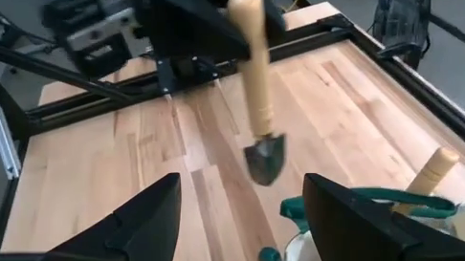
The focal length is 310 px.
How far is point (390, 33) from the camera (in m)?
1.534
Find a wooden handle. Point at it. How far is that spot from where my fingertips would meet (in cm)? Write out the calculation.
Where the fingertips would meet: at (248, 184), depth ≈ 10.9 cm
Wooden handle: at (245, 5), depth ≈ 14.6 cm
Ahead = object depth − fingertip depth = 14.6 − 10.9 = 3.7 cm
Right of the fingertips ≈ 0.2 cm
Down from the fingertips ≈ -7.8 cm
Total distance = √(ahead² + right² + down²) = √(3.7² + 0.2² + (-7.8)²) = 8.6 cm
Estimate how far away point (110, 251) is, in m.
0.056
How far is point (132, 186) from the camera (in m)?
0.517
